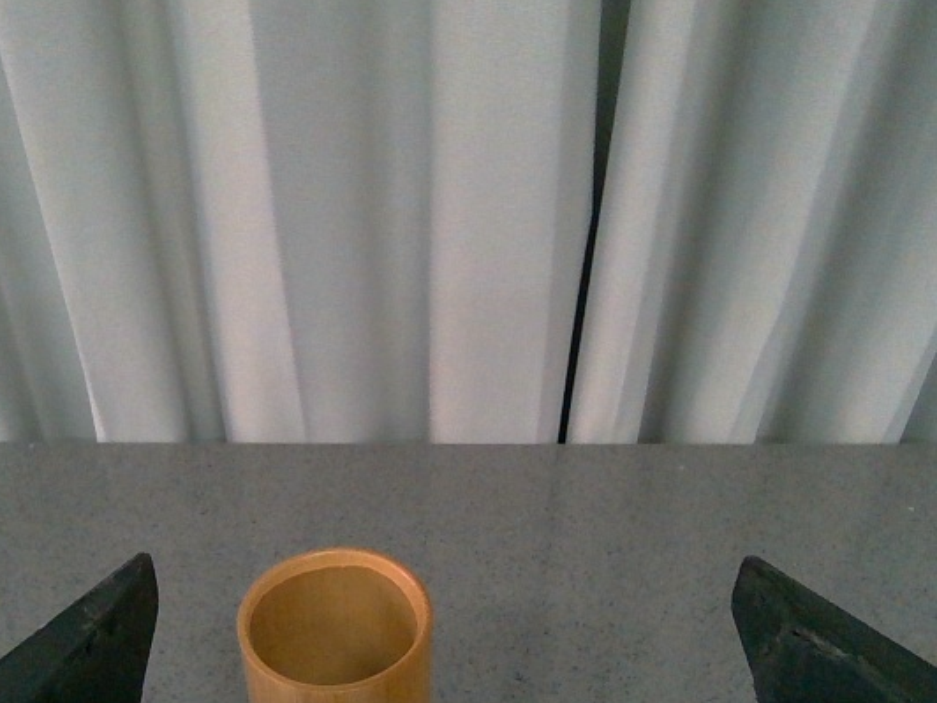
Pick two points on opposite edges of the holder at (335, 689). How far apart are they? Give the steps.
True size ≈ 7.7 cm
Edges: (247, 689), (430, 689)
Size in the image = 430 − 247 = 183 px
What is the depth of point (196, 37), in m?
0.490
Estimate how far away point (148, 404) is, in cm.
66.6
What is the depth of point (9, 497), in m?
0.610
